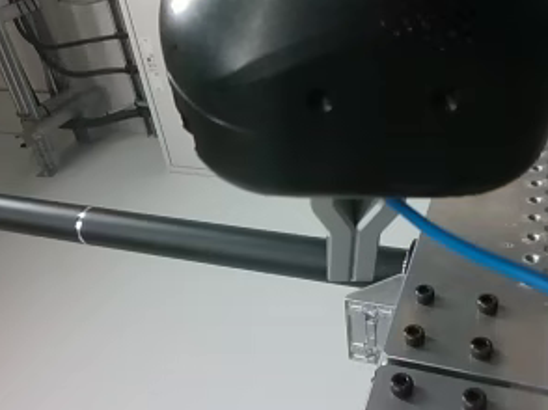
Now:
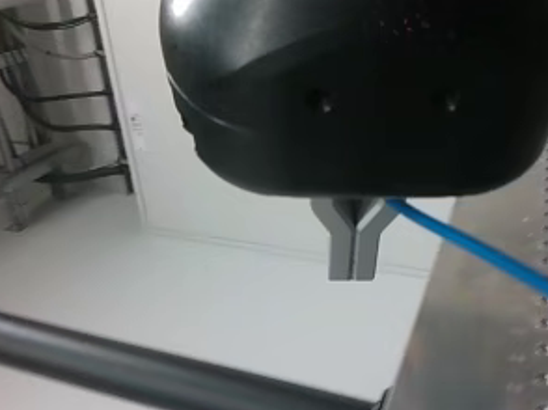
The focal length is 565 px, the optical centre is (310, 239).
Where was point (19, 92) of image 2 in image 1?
[35, 40]
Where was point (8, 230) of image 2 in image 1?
[40, 176]
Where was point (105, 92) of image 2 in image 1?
[117, 35]
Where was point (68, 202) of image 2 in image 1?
[93, 146]
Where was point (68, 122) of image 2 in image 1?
[84, 67]
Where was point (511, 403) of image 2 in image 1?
[503, 234]
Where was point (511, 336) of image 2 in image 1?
[505, 193]
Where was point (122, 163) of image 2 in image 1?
[139, 105]
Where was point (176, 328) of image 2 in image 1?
hidden
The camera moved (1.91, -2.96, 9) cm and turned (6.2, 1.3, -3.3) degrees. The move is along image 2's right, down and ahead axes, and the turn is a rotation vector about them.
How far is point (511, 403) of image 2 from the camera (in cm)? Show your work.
Match in image 1: (503, 234)
Lens distortion: small
Corrected for the turn = (503, 234) rotated by (-6.2, -1.3, 3.3) degrees = (488, 306)
Parallax in y = 306 − 403 = -97 px
Pixels from centre = 306 − 239 = 67 px
Depth = (focal length × move down − pixels from centre × move ahead) ÷ parallax = (565 × (-2.96) − 67 × 9) ÷ (-97) = (-1672.4 − 603) ÷ (-97) = -2275.4 ÷ (-97) = 23.5 cm
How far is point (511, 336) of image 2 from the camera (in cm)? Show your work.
Match in image 1: (505, 193)
Lens distortion: small
Corrected for the turn = (505, 193) rotated by (-6.2, -1.3, 3.3) degrees = (491, 265)
Parallax in y = 265 − 336 = -71 px
Pixels from centre = 265 − 239 = 26 px
Depth = (focal length × move down − pixels from centre × move ahead) ÷ parallax = (565 × (-2.96) − 26 × 9) ÷ (-71) = (-1672.4 − 234) ÷ (-71) = -1906.4 ÷ (-71) = 26.9 cm
